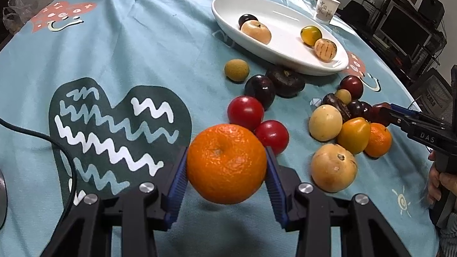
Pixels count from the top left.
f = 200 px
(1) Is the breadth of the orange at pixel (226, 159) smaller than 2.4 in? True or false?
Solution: true
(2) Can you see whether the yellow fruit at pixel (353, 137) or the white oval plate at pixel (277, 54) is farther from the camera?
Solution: The white oval plate is further away.
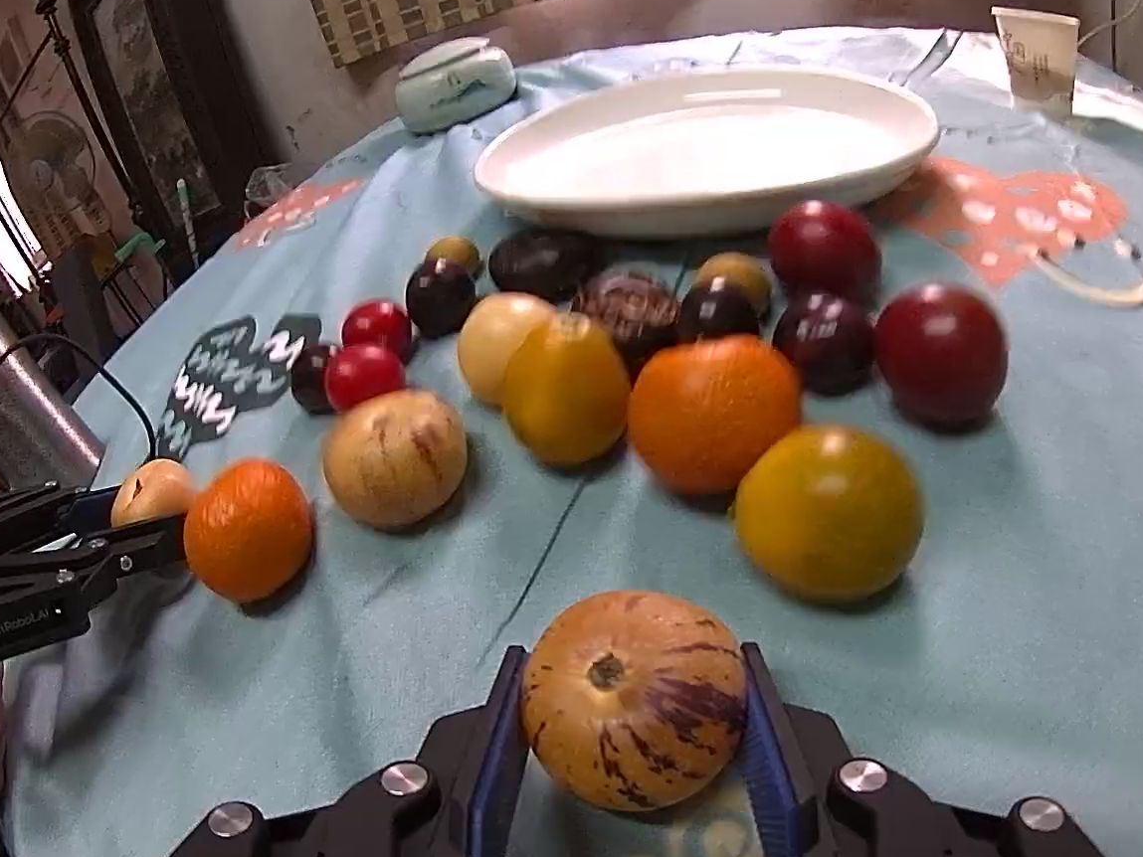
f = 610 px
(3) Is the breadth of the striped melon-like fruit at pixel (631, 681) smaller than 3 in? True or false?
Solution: true
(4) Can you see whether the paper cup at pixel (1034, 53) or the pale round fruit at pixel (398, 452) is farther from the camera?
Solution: The paper cup is further away.
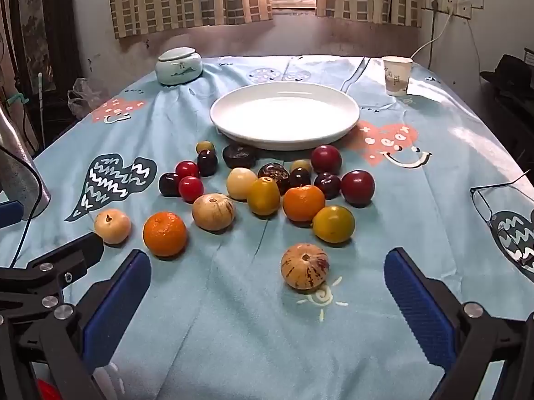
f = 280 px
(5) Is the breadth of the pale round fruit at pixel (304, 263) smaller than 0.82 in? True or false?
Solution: false
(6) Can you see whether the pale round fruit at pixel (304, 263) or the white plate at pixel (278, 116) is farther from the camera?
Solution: The white plate is further away.
